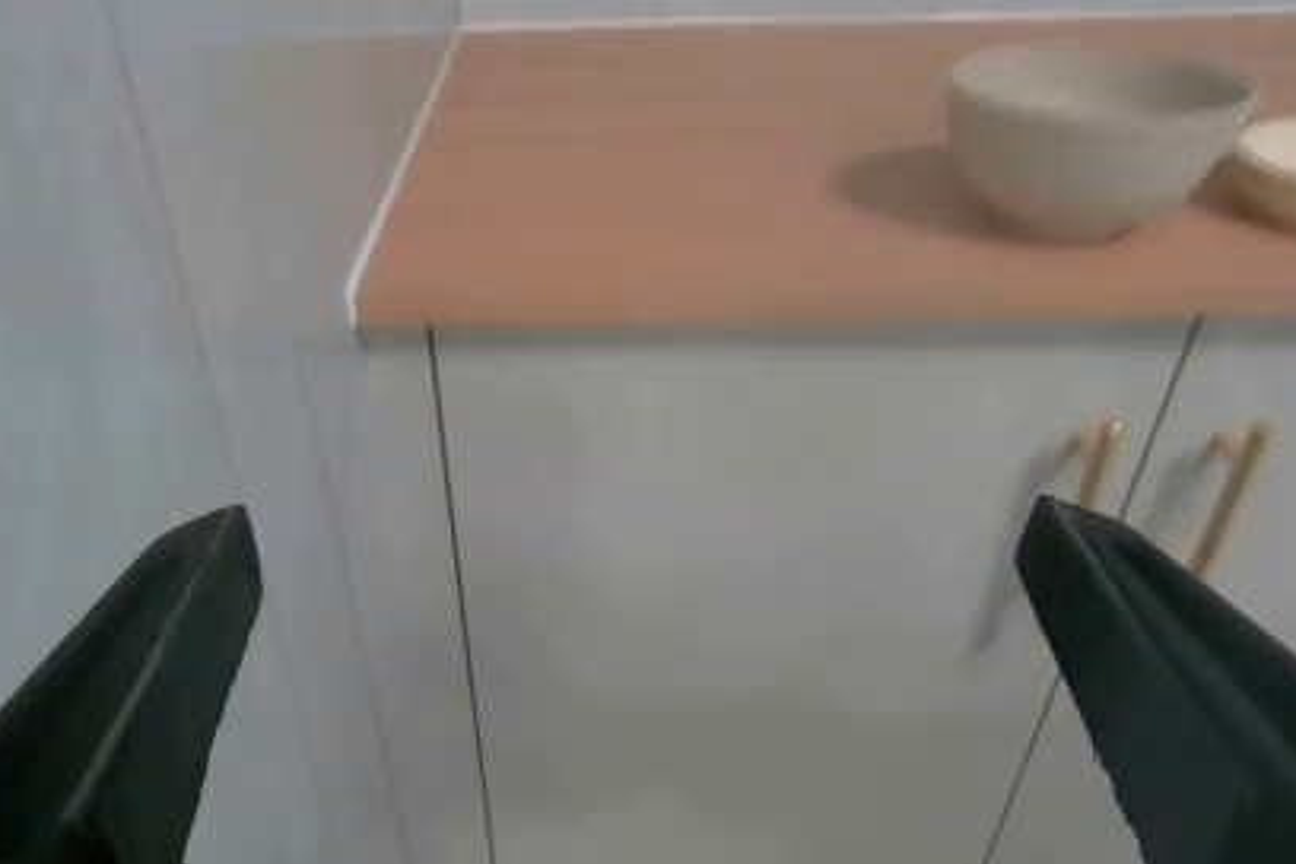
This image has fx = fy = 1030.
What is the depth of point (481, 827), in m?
0.80
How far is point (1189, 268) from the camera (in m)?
0.50
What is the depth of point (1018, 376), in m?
0.51
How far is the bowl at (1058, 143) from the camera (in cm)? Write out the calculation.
Physical size ≈ 12.6 cm
Opposite edges: (952, 135), (1221, 157)
Size in the image = √((1221 − 952)² + (157 − 135)²) = 270 px
Distance from the camera = focal length × physical size / size in the image = 1030 × 12.6 / 270 = 48.1 cm
